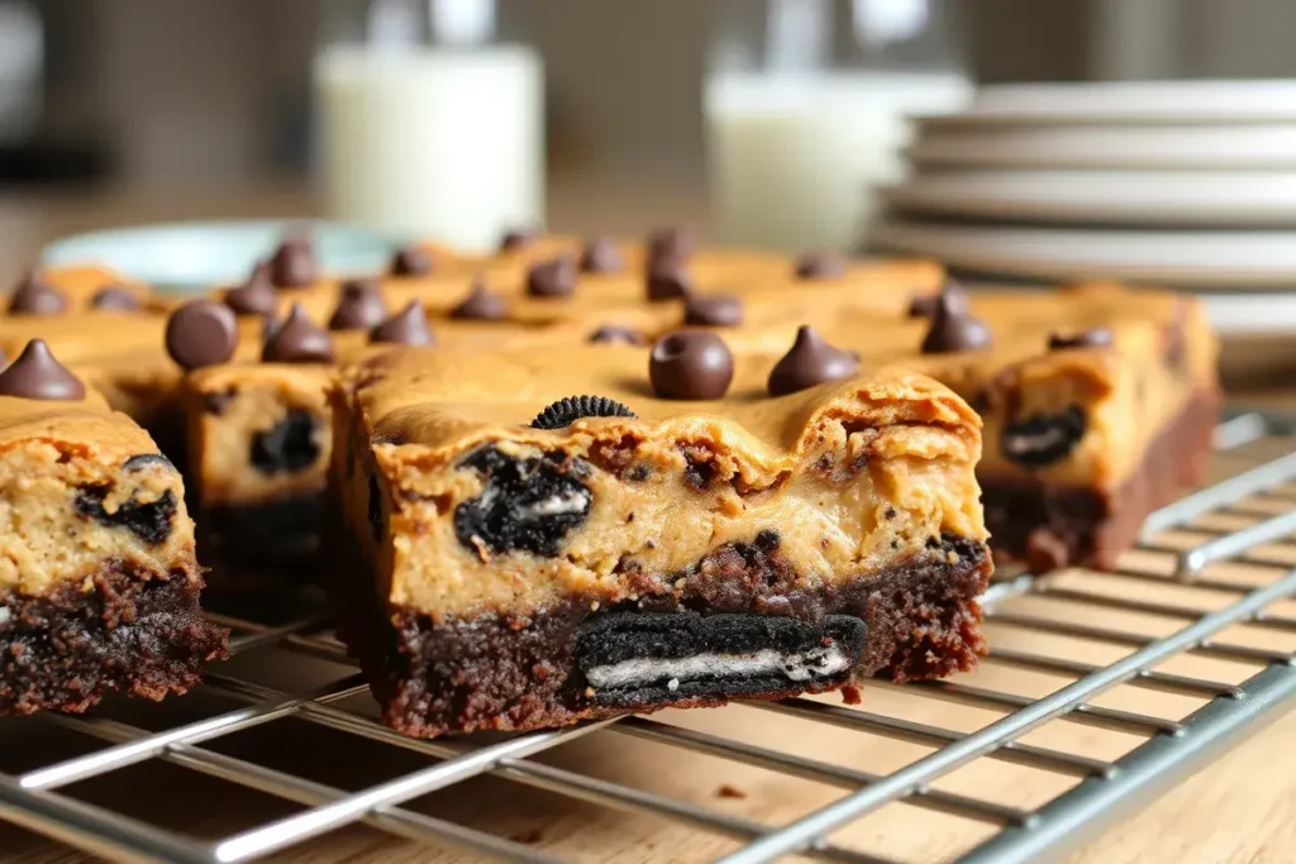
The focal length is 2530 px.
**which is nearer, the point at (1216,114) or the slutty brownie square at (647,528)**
the slutty brownie square at (647,528)

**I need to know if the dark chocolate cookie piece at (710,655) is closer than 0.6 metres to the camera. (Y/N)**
Y

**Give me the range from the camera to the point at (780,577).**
0.355 metres

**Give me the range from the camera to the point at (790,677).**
0.354 metres

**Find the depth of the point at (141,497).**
0.347 metres

